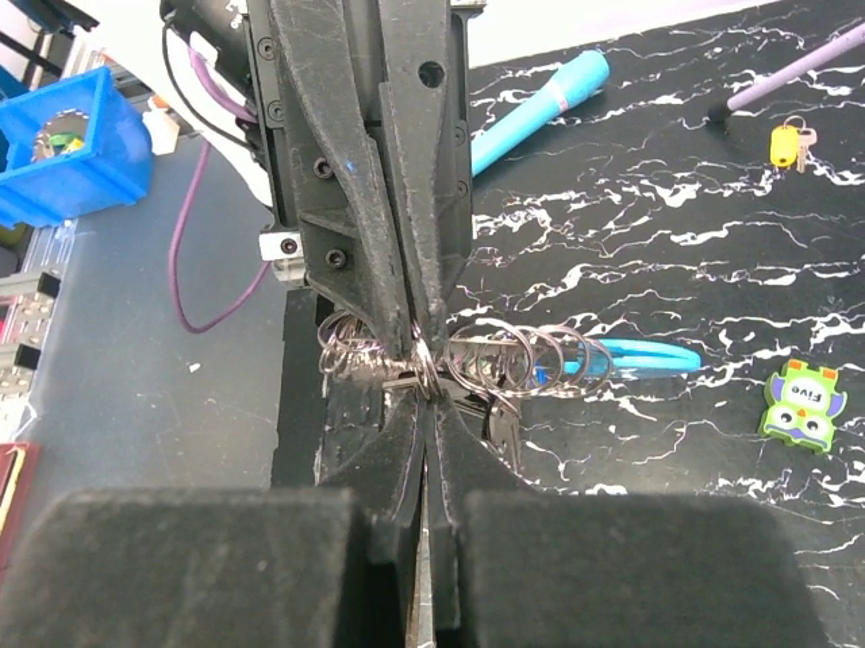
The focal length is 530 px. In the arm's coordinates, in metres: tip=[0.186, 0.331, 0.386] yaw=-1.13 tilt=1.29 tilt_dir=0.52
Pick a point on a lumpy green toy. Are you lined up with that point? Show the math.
Lumpy green toy: at (803, 398)
Where the gripper would land if lowered vertically: (537, 510)
Offset right in the image ≈ 0.226 m
Offset up in the image ≈ 0.079 m
Image right, in the arm's axes = (cos(yaw), sin(yaw)) = (cos(-1.13), sin(-1.13)) = (0.427, -0.904)
Image up, in the arm's axes = (-sin(yaw), cos(yaw)) = (0.904, 0.427)
Move = offset right * image right + offset up * image up = 0.226 * (0.427, -0.904) + 0.079 * (0.904, 0.427) = (0.168, -0.171) m
Target = tip + move = (0.186, 0.331) + (0.168, -0.171) = (0.354, 0.160) m
Distance to move = sqrt(0.168^2 + (-0.171)^2) = 0.240 m
Lined up (within 0.02 m)? 0.240 >= 0.02, so no
